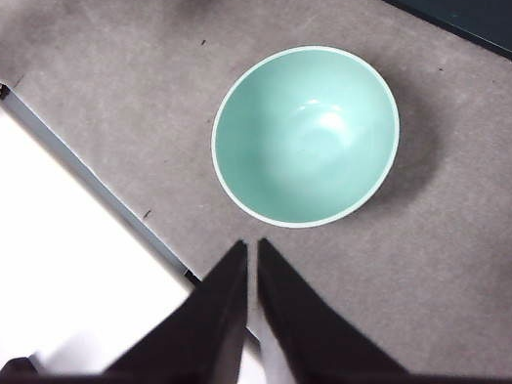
| the bowl span across (millimeters) | 119 |
